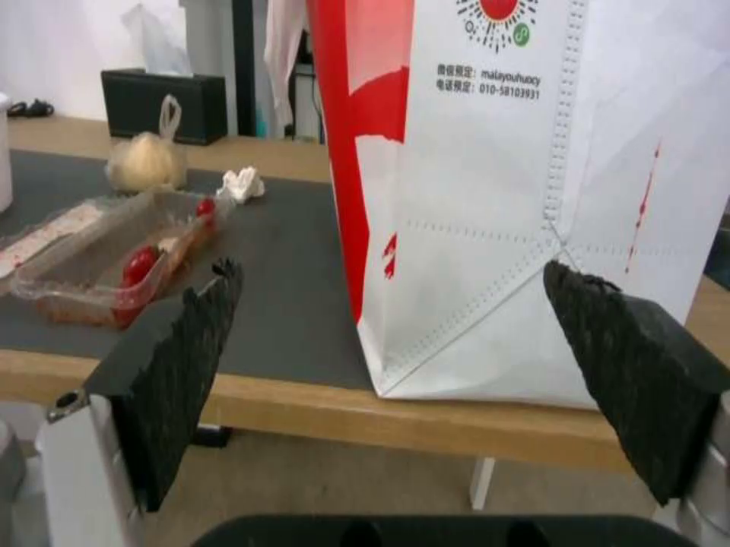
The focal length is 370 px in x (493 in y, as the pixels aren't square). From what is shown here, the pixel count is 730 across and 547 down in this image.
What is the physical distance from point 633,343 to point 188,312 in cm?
10.5

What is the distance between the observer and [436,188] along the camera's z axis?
0.212 m

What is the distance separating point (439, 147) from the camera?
0.206 meters

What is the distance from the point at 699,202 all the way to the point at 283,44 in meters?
0.281

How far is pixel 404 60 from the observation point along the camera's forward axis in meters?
0.200

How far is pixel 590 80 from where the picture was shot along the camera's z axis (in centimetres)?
19.3

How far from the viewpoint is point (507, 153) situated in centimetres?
20.4

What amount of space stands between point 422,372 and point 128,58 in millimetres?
914

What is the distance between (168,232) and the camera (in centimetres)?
41.5

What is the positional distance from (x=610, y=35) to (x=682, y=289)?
12.7 cm

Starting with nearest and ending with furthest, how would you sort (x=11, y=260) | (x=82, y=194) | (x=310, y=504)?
(x=11, y=260) → (x=82, y=194) → (x=310, y=504)

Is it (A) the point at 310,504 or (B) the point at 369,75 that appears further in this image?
(A) the point at 310,504

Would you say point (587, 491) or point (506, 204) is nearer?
point (506, 204)

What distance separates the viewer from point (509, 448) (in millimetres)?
250

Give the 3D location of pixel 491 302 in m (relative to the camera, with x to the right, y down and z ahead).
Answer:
(0.076, 0.013, 0.224)

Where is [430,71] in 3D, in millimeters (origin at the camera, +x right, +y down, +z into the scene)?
(34, -82, 198)

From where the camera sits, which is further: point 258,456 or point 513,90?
point 258,456

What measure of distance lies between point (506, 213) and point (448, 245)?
0.115ft

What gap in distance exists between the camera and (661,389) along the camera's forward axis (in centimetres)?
7.8

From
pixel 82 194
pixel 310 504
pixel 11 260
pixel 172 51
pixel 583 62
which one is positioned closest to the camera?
pixel 583 62

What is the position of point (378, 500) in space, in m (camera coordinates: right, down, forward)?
(0.036, 0.520, 1.128)

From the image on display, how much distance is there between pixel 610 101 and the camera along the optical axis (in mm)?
195

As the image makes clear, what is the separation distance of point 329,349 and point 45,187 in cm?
46.1
